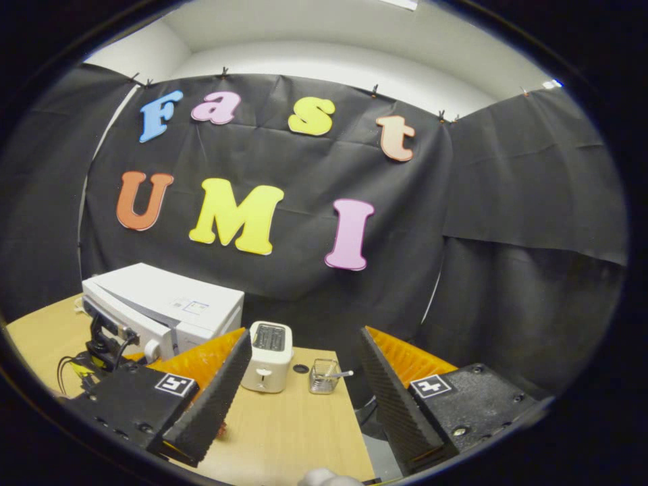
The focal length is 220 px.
How far does point (416, 134) lie from the point of view of this shot? Give it in inches. Round it. Tell me briefly. 33 inches.
If I'm looking through this camera, how far away is point (410, 129)? Give it in inches. Round it. Tell me briefly. Point (410, 129) sits about 32 inches away.
From where this photo was taken, how far away is point (323, 206)? Give it in inches. Round it. Tell me briefly. 33 inches from the camera.
Need depth of point (449, 348) from the camera. Give it in inches. Round it. Tell me briefly. The depth is 24 inches.
How far away from the viewer does point (148, 158) sit? Give it in inches. Round it. Tell me briefly. Approximately 27 inches.
How far is point (129, 236) from where the picture was taken? Give it in inches. Round it. Tell me briefly. It's roughly 27 inches from the lens.
Determine the distance from point (416, 134) to point (148, 158). Give it in inches. Round it. Tell me briefly. roughly 50 inches
For the log: distance between point (129, 236) and point (320, 242)? Give it in inches. Round it. Tell me briefly. About 35 inches.
